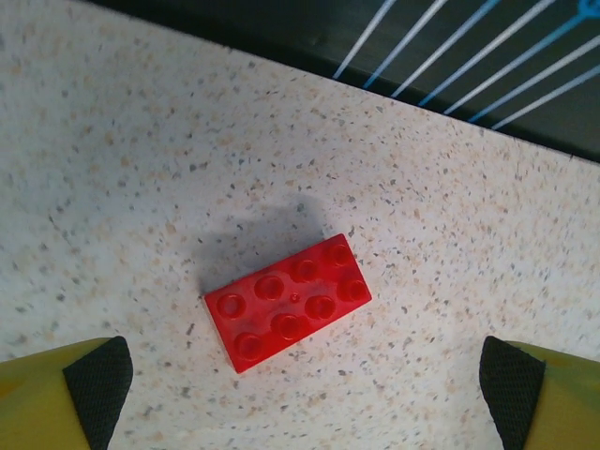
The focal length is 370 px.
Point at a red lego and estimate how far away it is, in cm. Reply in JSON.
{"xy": [277, 305], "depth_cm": 14.1}
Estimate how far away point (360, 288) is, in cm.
15.2
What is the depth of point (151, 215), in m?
0.15
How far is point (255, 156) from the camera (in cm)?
17.2
